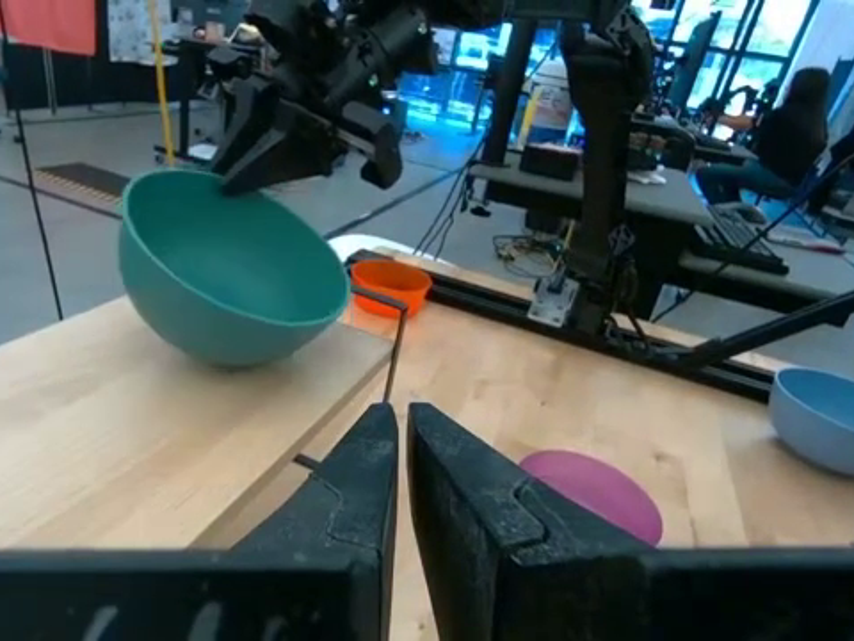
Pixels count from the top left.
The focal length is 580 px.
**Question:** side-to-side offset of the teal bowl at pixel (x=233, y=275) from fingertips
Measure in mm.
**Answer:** 101mm to the left, more or less.

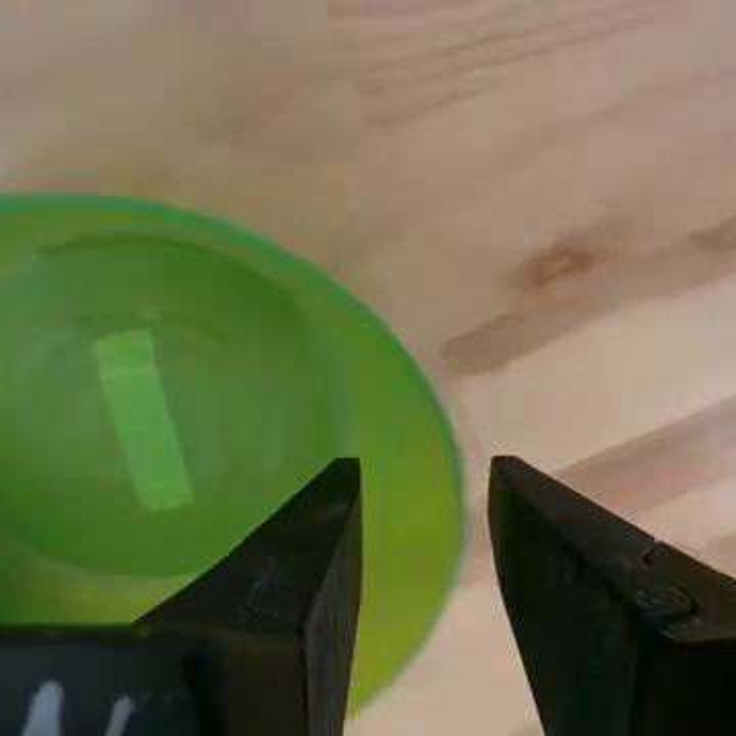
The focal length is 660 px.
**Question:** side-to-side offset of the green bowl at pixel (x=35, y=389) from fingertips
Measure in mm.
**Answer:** 75mm to the left, more or less.

